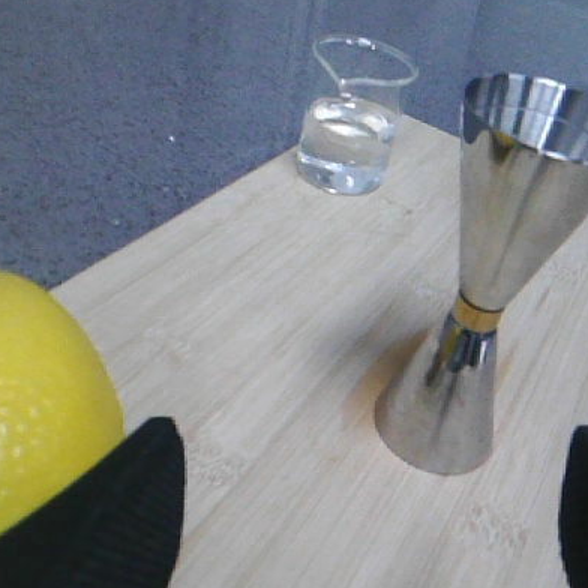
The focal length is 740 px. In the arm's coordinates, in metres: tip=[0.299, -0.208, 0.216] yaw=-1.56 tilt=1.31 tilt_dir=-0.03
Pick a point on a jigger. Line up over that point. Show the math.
Jigger: at (500, 270)
Where the gripper would land: below the picture
Offset right in the picture ≈ 0.037 m
Offset up in the picture ≈ 0.086 m
Picture right, in the arm's axes = (cos(yaw), sin(yaw)) = (cos(-1.56), sin(-1.56)) = (0.011, -1.000)
Picture up, in the arm's axes = (-sin(yaw), cos(yaw)) = (1.000, 0.011)
Move = offset right · picture right + offset up · picture up = 0.037 · (0.011, -1.000) + 0.086 · (1.000, 0.011) = (0.086, -0.036) m
Target = tip + move = (0.299, -0.208) + (0.086, -0.036) = (0.385, -0.244) m
Length of the move = √(0.086² + (-0.036)²) = 0.093 m
Lined up before the move (within 0.02 m)? 0.093 ≥ 0.02, so no
